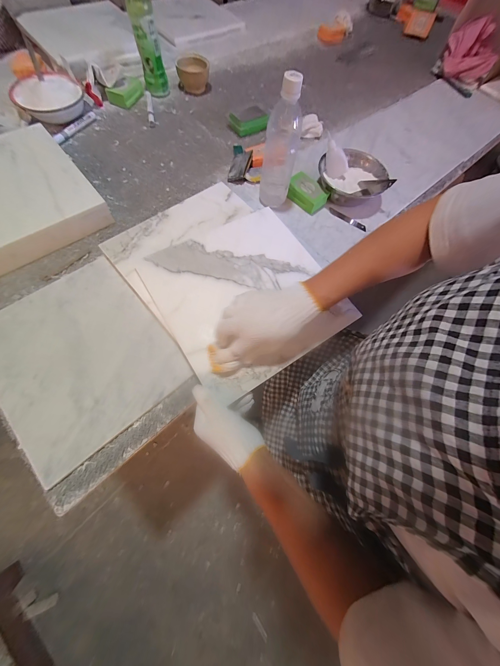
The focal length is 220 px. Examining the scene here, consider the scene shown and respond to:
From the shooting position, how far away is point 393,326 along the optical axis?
0.741ft

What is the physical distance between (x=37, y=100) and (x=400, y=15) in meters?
1.479

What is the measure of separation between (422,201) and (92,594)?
1681 millimetres

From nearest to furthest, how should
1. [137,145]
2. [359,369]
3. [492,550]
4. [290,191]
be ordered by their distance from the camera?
1. [492,550]
2. [359,369]
3. [290,191]
4. [137,145]

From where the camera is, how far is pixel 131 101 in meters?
0.601

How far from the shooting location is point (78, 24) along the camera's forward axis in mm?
626

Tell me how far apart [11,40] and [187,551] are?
1.811m

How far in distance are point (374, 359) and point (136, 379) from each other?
0.346 meters

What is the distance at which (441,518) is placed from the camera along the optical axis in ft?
0.419

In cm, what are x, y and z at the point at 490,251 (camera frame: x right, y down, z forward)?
(24.0, -8.2, 22.1)

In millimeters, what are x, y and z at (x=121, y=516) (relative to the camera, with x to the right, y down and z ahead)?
(-568, 812, 979)

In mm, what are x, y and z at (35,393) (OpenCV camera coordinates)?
(-327, 93, 337)

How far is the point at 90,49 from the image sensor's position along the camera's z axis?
603 millimetres

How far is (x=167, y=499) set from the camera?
0.939 metres

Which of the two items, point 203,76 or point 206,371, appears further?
point 203,76

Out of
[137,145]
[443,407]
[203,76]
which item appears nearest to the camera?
[443,407]

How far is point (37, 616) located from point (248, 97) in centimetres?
184.5

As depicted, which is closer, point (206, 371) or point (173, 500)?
point (206, 371)

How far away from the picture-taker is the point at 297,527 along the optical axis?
0.246 metres

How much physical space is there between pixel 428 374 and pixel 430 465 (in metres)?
0.060

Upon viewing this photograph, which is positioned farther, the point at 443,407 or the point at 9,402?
the point at 9,402

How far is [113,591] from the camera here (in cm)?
81.9

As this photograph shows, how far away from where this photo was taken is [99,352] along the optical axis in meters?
0.373
